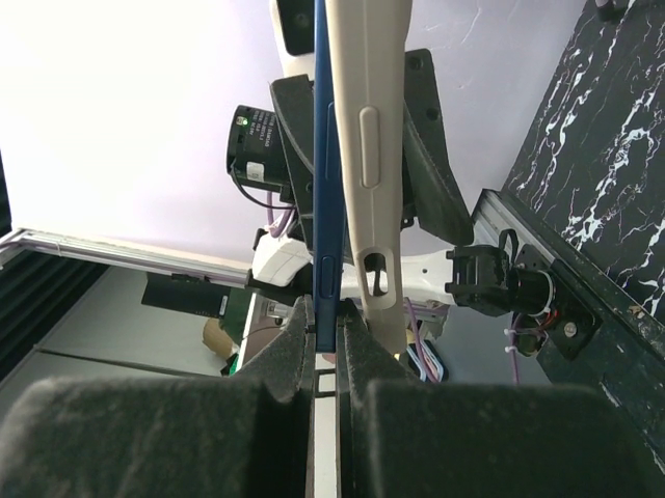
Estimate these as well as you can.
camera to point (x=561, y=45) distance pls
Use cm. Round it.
65 centimeters, roughly.

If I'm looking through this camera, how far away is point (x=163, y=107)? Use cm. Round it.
I'd estimate 72 centimeters.

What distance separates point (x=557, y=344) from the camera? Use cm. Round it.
I'd estimate 53 centimeters.

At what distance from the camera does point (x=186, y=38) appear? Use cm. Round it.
Around 66 centimeters.

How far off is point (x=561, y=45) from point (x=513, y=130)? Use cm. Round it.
They're about 15 centimeters apart.

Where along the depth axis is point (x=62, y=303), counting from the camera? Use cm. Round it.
Point (x=62, y=303) sits about 326 centimeters away.

